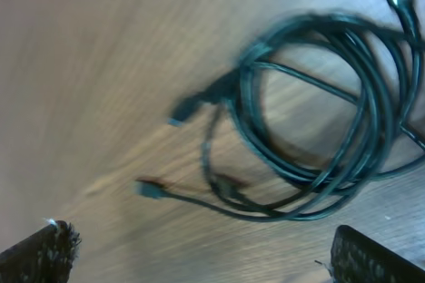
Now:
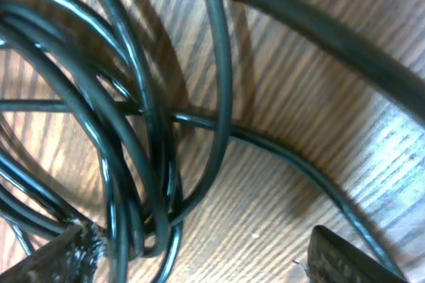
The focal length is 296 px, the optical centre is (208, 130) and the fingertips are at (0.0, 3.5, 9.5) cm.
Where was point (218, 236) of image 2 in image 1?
[359, 208]
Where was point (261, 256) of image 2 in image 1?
[380, 233]
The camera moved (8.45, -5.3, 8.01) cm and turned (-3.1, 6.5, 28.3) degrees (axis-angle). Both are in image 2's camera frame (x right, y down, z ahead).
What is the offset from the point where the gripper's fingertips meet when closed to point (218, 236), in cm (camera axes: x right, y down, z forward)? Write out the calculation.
In image 1: (359, 208)
Lens distortion: small
Without the rotation = (359, 208) rotated by (3.1, -6.5, -28.3) degrees = (333, 120)
Disparity in y = 120 - 236 = -116 px
Pixels from centre = 120 - 130 = -10 px
Depth = (focal length × move down - pixels from centre × move ahead) / disparity = (296 × (-5.3) - (-10) × 8.01) / (-116) = (-1568.8 - (-80.1)) / (-116) = -1488.7 / (-116) = 12.8 cm
Right of the camera = (x - centre x) × depth / focal length = (218 - 208) × 12.8 / 296 = 0.4 cm
Down from the camera = (y - centre y) × depth / focal length = (236 - 130) × 12.8 / 296 = 4.6 cm
Offset = (right, down, depth) - fingertips = (0.4, 4.6, 12.8) - (0.0, 3.5, 9.5) = (0.4, 1.1, 3.3) cm
Is that point where the fingertips would close? no
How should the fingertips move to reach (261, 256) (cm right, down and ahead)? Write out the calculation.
In image 1: (380, 233)
Lens distortion: small
Without the rotation = (380, 233) rotated by (3.1, -6.5, -28.3) degrees = (359, 131)
Disparity in y = 131 - 256 = -125 px
Pixels from centre = 131 - 130 = 1 px
Depth = (focal length × move down - pixels from centre × move ahead) / disparity = (296 × (-5.3) - 1 × 8.01) / (-125) = (-1568.8 - 8.01) / (-125) = -1576.81 / (-125) = 12.6 cm
Right of the camera = (x - centre x) × depth / focal length = (261 - 208) × 12.6 / 296 = 2.3 cm
Down from the camera = (y - centre y) × depth / focal length = (256 - 130) × 12.6 / 296 = 5.4 cm
Offset = (right, down, depth) - fingertips = (2.3, 5.4, 12.6) - (0.0, 3.5, 9.5) = (2.3, 1.9, 3.1) cm
Is that point where the fingertips would close? no
